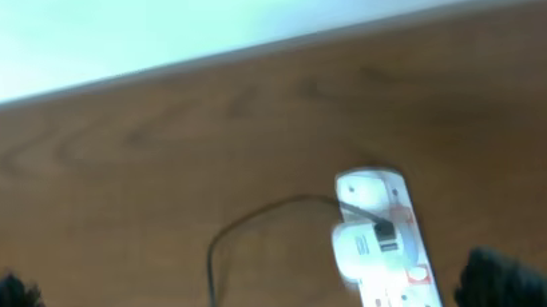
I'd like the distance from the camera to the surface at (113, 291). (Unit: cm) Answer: approx. 46.3cm
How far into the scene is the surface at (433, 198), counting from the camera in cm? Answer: approx. 45.4cm
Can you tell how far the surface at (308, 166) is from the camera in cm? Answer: approx. 48.9cm
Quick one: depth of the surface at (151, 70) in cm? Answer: approx. 58.7cm
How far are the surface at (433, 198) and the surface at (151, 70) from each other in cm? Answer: approx. 38.9cm
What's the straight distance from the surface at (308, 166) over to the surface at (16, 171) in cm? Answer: approx. 39.0cm
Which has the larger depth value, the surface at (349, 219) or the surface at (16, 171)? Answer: the surface at (16, 171)
